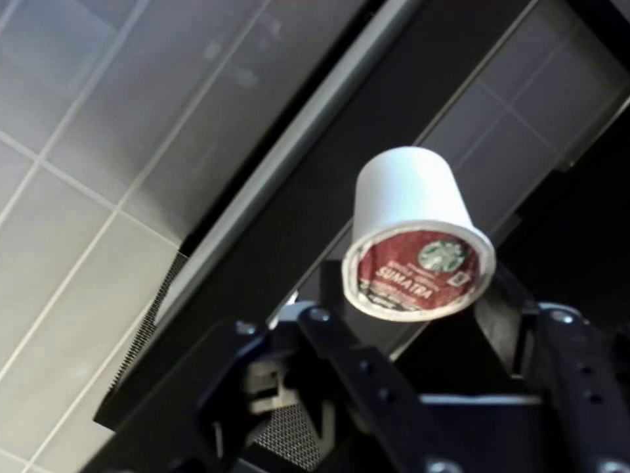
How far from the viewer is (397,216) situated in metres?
0.145

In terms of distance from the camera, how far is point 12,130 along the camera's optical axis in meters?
0.519

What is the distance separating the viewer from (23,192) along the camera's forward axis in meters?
0.540

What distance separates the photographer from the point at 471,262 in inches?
6.00

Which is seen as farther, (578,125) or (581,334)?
(578,125)

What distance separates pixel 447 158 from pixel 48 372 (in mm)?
575

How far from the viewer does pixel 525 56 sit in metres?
0.586

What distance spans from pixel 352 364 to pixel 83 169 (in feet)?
1.738

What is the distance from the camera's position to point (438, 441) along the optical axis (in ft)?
0.240

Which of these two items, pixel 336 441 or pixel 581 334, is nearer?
pixel 336 441

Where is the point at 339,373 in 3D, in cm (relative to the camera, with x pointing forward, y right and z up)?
(9.3, 0.5, -2.6)

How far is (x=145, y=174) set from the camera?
1.817 ft

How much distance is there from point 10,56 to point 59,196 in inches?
5.91

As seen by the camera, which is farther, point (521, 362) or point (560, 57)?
point (560, 57)

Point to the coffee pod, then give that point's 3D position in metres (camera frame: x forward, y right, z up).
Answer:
(406, 190), at (0.157, 0.030, 0.015)

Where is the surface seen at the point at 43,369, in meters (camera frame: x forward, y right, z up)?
(0.609, -0.341, -0.167)

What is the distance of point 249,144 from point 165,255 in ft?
0.556

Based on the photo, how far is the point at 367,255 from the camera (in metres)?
0.152
